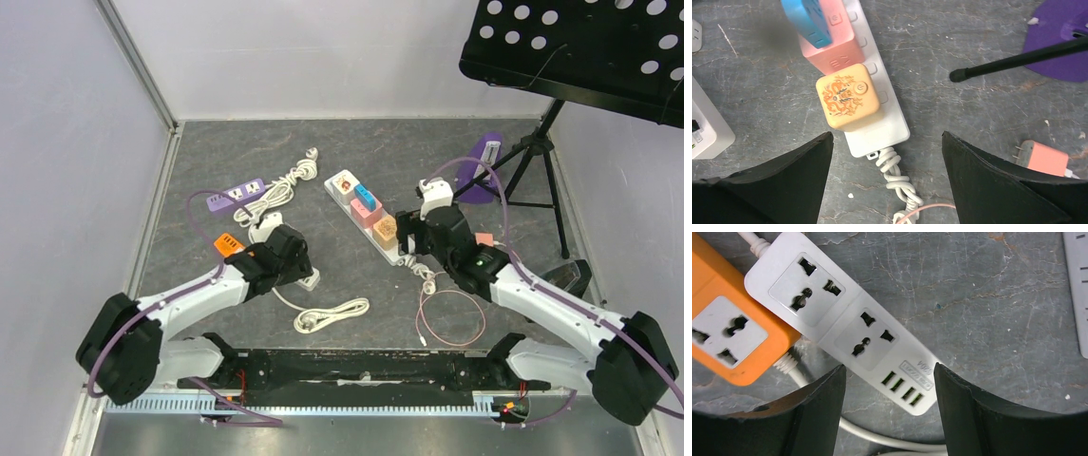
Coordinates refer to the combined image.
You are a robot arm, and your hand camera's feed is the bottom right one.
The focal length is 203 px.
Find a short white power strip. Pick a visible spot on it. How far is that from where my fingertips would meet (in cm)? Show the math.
Where the fingertips would meet: at (890, 369), depth ~ 14.9 cm
Short white power strip: at (845, 321), depth ~ 13.5 cm
Forward = object depth - fingertip depth = 13.5 - 14.9 = -1.4 cm
Right of the fingertips ~ -3.0 cm
Down from the fingertips ~ -3.4 cm
Total distance = sqrt(forward**2 + right**2 + down**2) = sqrt((-1.4)**2 + (-3.0)**2 + (-3.4)**2) = 4.7 cm
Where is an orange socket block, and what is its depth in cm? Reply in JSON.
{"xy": [724, 334], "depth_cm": 12.1}
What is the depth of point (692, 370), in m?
0.148
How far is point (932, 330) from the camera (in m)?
0.184
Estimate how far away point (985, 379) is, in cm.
21.3
